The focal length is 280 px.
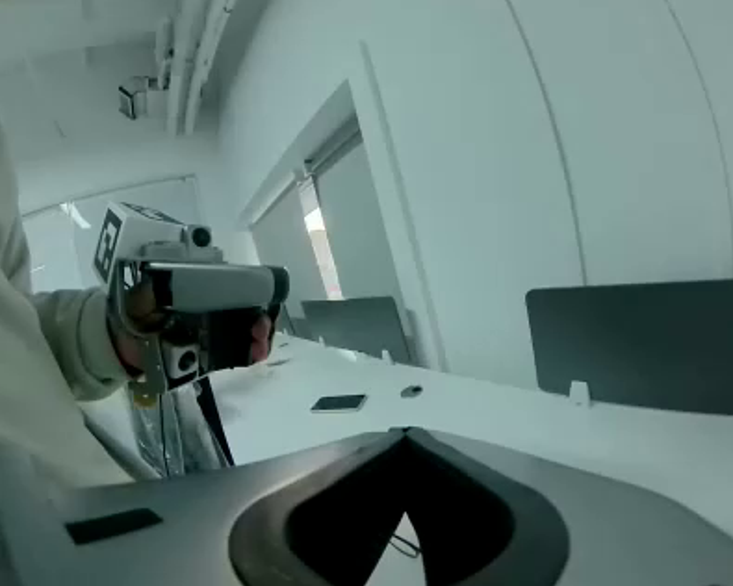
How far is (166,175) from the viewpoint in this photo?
2135 mm

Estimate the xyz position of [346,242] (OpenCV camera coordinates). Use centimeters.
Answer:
(-10.9, -26.7, 145.5)

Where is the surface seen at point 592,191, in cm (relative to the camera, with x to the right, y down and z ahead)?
(44.2, -20.4, 42.6)

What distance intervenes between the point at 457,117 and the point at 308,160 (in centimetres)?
107.4

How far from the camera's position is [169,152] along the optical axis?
2148 mm

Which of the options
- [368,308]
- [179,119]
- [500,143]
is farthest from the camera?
[179,119]

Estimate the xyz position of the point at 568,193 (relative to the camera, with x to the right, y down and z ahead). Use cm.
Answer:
(41.1, -20.8, 46.5)

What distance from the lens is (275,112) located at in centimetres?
134.7

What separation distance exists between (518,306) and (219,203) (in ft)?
8.774

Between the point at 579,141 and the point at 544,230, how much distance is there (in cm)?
20.3

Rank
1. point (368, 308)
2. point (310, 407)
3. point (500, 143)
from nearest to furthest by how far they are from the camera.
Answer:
point (500, 143)
point (310, 407)
point (368, 308)

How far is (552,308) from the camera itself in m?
0.454

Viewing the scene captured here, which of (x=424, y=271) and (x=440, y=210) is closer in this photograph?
(x=440, y=210)

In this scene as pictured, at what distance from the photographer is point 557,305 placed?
1.454ft

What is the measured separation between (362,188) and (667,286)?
3.806 feet

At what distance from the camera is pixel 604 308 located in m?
0.374

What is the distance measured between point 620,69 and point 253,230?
274.6cm

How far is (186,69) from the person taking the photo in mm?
1562

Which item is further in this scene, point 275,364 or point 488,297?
point 275,364

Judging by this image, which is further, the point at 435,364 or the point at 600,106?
the point at 435,364

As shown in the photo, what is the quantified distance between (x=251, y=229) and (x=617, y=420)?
111.91 inches

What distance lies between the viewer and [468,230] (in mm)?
689

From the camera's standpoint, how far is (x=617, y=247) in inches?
16.36
